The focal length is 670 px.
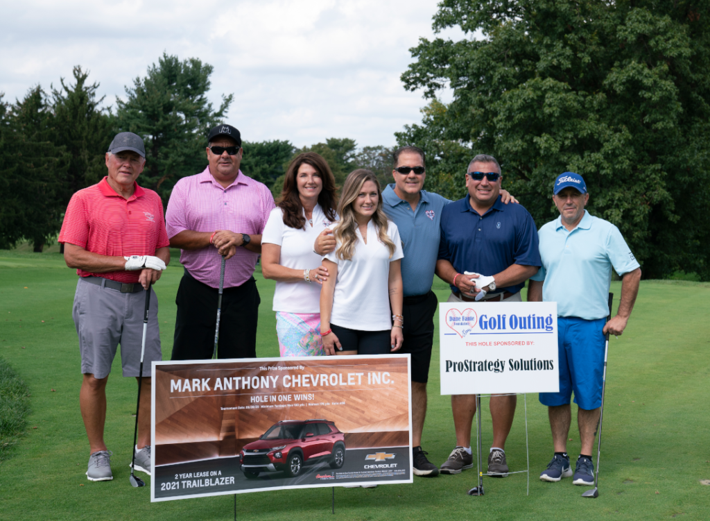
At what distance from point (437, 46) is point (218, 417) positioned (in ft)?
90.3

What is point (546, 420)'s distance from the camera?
6.12m

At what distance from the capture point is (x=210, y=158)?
190 inches

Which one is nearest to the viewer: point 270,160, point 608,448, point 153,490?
point 153,490

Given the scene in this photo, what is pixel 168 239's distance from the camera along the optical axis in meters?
4.85

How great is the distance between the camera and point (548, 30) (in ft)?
85.6

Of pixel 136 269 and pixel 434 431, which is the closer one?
pixel 136 269

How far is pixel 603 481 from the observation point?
4398 millimetres

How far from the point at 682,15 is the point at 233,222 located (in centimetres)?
2745

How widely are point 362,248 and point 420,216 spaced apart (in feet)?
2.29

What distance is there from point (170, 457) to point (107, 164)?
208 cm

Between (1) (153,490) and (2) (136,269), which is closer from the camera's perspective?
(1) (153,490)

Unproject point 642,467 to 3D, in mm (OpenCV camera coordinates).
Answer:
(1994, 1434, 4648)

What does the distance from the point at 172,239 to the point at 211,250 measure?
0.31 metres

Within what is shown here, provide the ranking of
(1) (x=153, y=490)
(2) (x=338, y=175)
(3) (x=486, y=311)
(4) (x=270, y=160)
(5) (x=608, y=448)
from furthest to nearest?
(2) (x=338, y=175)
(4) (x=270, y=160)
(5) (x=608, y=448)
(3) (x=486, y=311)
(1) (x=153, y=490)

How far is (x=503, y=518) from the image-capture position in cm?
373

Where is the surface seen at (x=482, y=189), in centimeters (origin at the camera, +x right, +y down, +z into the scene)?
(89, -50, 470)

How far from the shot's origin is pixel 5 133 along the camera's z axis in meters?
41.0

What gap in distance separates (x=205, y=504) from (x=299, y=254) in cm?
164

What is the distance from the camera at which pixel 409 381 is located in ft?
13.4

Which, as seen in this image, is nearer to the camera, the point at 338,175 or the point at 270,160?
the point at 270,160

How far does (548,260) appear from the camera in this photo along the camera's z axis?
4.70 meters

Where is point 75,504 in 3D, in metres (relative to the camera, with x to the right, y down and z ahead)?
(-1.62, 1.41, 3.88)
